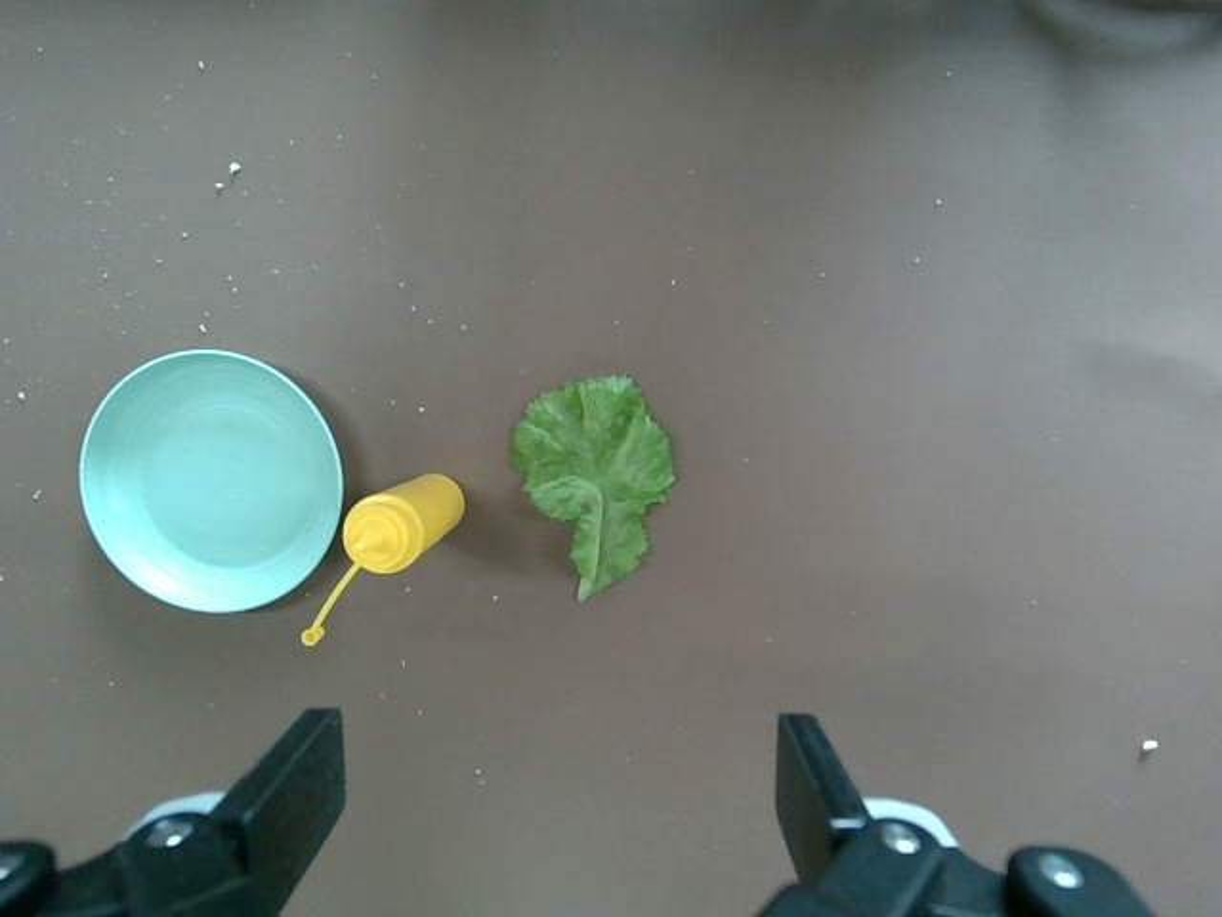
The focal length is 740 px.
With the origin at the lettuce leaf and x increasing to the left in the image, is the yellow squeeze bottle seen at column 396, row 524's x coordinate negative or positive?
Positive
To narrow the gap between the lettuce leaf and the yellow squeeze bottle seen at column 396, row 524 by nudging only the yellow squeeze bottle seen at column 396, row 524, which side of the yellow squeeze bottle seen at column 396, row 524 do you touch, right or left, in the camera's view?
Left
